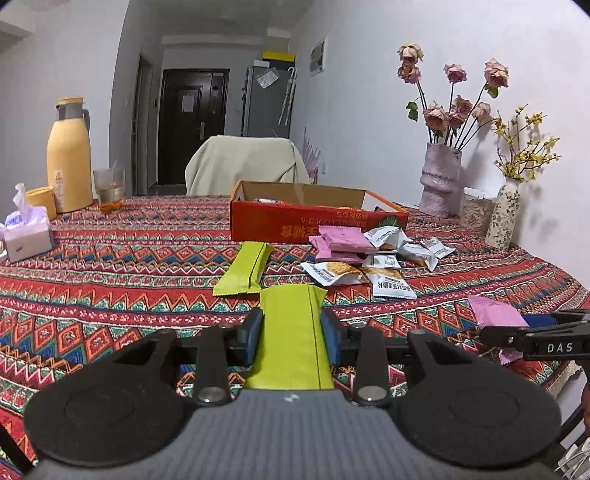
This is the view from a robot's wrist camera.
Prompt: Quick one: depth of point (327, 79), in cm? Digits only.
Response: 194.8

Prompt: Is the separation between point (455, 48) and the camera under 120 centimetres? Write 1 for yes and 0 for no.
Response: 1

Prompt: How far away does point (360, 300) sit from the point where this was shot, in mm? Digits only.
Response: 322

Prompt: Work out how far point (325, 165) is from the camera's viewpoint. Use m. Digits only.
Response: 2.067

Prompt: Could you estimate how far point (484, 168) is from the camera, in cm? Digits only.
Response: 70.6

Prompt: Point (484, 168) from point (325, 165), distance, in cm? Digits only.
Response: 145.8

